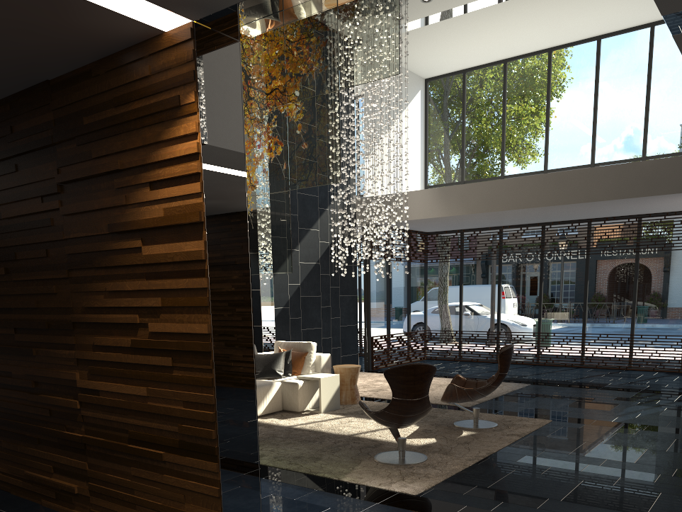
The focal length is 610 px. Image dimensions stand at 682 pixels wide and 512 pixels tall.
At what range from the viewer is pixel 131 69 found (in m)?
3.57

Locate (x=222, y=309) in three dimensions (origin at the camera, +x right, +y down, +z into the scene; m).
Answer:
(-0.63, 0.28, 3.27)

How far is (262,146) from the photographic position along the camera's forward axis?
4696mm

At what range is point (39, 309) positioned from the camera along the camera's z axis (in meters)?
4.21

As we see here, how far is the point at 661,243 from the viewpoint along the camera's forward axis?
1115 centimetres

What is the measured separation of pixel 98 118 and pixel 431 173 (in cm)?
1079

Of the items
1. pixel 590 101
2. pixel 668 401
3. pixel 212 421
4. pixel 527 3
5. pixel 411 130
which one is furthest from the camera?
pixel 411 130

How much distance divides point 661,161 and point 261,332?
20.7 feet

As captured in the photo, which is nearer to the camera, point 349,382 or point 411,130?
point 349,382

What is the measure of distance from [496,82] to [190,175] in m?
11.0

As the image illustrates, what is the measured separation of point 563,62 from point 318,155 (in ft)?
31.3

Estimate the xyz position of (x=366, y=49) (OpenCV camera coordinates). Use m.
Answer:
(0.16, -1.23, 4.18)

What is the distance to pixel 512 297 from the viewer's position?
12.7 metres

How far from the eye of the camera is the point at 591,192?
381 inches

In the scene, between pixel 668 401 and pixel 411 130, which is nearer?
pixel 668 401

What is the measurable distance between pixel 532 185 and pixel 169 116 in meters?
7.91

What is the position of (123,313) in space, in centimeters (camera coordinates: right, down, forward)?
(-128, 34, 364)

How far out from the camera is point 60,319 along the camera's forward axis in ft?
13.3

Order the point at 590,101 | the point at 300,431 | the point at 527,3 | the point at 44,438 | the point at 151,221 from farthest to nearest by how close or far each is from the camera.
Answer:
1. the point at 590,101
2. the point at 527,3
3. the point at 300,431
4. the point at 44,438
5. the point at 151,221

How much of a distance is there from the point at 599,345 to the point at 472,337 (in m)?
2.65

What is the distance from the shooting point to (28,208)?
4.21m

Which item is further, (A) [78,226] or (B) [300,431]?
(B) [300,431]

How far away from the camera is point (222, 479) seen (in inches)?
124
